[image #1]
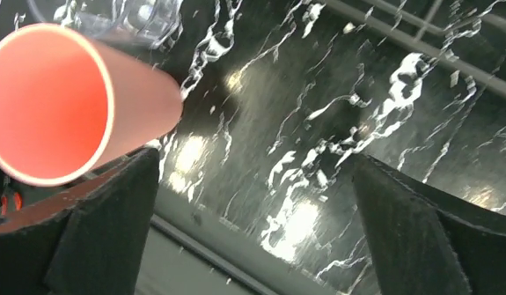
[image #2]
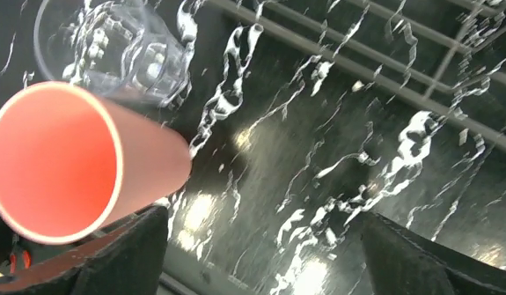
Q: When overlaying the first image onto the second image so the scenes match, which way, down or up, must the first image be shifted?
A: down
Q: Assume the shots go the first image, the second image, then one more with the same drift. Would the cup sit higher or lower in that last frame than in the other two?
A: lower
